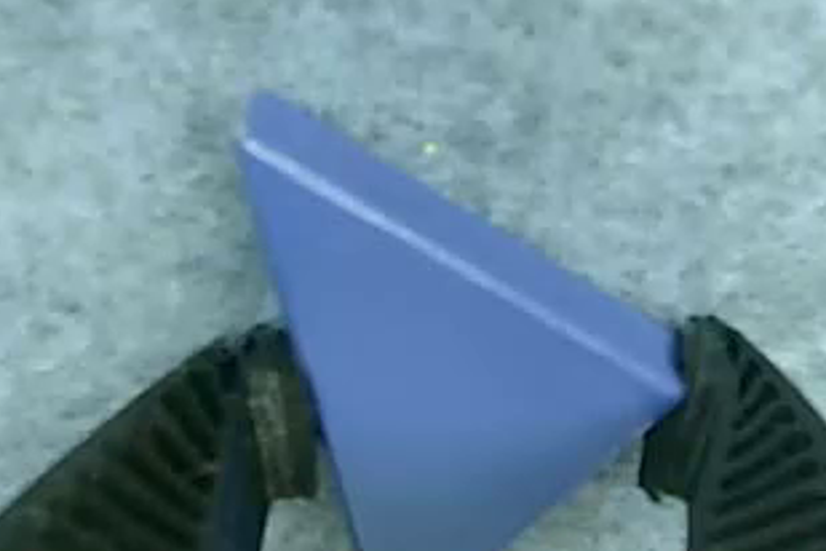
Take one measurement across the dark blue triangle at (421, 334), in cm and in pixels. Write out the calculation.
True size ≈ 2.6 cm
Edges: (307, 369), (588, 284)
Apparent size = √((588 − 307)² + (369 − 284)²) = 294 px
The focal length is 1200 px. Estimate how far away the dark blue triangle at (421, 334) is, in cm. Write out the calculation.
Depth = focal length × true size ÷ apparent size = 1200 × 2.6 ÷ 294 = 10.6 cm
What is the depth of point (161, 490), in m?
0.10
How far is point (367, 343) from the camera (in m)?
0.10
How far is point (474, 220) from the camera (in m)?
0.10
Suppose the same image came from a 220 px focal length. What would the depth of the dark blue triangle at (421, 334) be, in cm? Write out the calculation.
Depth = focal length × true size ÷ apparent size = 220 × 2.6 ÷ 294 = 1.9 cm
